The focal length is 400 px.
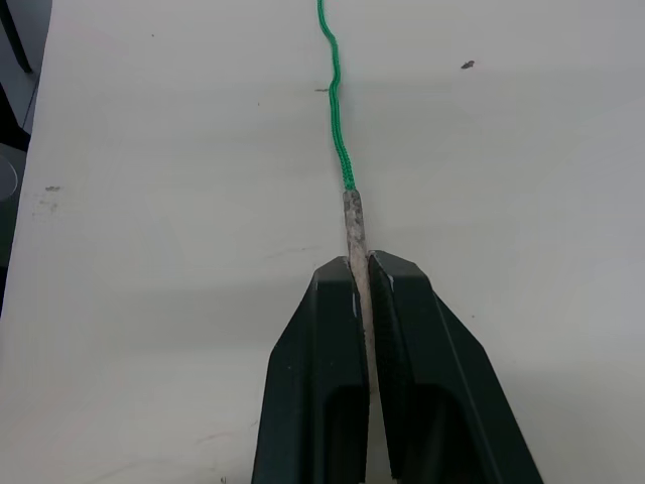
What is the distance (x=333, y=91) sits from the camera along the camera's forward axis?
14.1cm

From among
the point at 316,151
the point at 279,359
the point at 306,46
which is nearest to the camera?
the point at 279,359

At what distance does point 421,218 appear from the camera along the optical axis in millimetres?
116

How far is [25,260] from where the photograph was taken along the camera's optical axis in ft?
0.350

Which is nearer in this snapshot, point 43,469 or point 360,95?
point 43,469

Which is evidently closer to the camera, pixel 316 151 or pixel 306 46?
pixel 316 151

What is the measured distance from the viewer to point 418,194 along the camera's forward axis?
120mm

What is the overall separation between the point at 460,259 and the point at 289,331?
6.0 centimetres

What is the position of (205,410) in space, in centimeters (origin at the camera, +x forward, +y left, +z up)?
(9.1, 2.7, -4.0)

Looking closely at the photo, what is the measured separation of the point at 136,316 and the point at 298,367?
0.057 meters

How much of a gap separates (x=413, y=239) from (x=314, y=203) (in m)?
0.030

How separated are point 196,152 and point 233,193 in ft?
0.068

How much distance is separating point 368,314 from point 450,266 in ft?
0.093

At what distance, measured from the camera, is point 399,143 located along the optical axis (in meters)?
0.131

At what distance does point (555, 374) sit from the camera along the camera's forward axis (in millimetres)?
98

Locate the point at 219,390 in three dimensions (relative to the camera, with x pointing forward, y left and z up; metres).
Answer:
(0.093, 0.025, -0.036)

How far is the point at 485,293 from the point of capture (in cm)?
10.7

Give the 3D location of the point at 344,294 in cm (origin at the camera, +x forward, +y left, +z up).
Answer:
(7.3, -0.4, -1.0)

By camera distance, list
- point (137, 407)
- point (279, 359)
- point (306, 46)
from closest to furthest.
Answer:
point (279, 359), point (137, 407), point (306, 46)

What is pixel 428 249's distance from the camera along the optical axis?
0.362 feet

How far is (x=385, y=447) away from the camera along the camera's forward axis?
85 mm

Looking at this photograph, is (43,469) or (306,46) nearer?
(43,469)

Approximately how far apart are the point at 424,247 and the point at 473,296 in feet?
0.060
